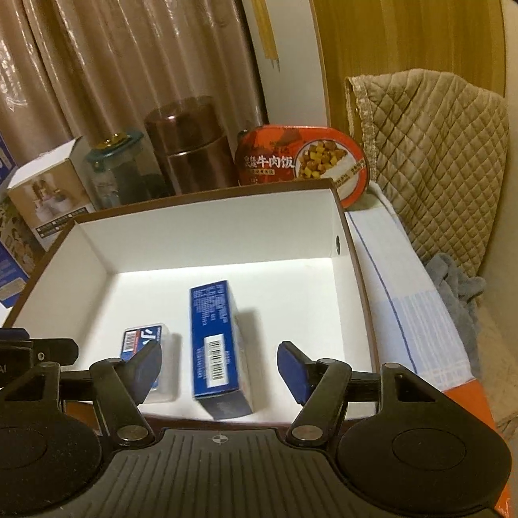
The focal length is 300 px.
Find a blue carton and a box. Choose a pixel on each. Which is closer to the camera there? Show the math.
Blue carton: at (221, 387), depth: about 22.0 cm
Box: at (51, 187), depth: about 41.1 cm
Depths: 22.0 < 41.1
Closer to the camera: blue carton
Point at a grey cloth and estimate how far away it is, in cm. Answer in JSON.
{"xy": [458, 290], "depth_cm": 49.2}
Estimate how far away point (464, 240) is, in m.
0.53
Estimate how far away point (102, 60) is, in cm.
98.4
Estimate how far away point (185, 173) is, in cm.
41.0
